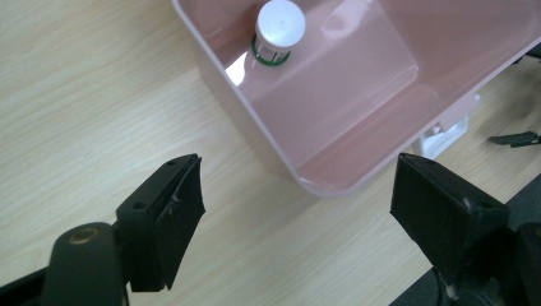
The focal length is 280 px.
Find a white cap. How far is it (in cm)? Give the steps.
Location: (281, 28)
Edge pixels: (257, 24), (305, 24)
Apparent size = 305 - 257 = 48 px
Physical size ≈ 4.0 cm
Distance from the camera = focal length * physical size / apparent size = 280 * 4.0 / 48 = 23.3 cm
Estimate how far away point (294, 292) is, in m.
0.280
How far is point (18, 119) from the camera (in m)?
0.239
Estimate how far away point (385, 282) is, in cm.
29.8
